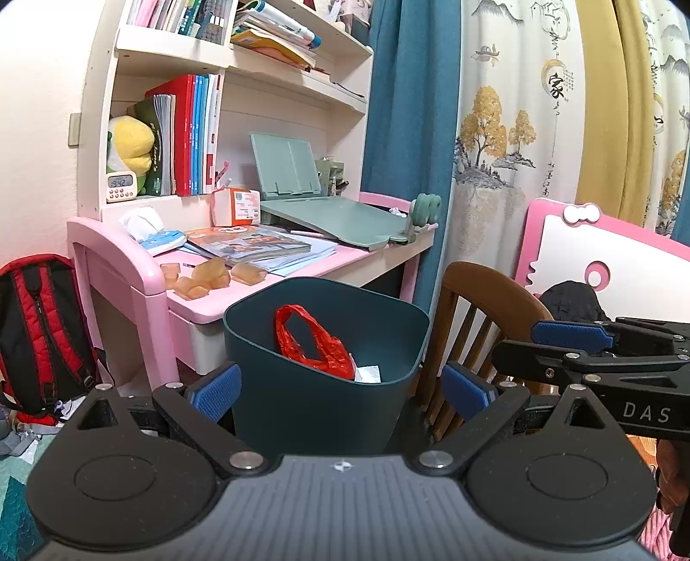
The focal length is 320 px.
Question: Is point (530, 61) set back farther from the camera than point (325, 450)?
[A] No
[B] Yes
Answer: B

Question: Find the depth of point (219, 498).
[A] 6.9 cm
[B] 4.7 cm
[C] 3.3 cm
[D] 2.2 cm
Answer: B

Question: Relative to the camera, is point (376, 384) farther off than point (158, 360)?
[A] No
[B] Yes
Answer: A

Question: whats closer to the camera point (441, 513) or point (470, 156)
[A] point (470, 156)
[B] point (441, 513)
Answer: B

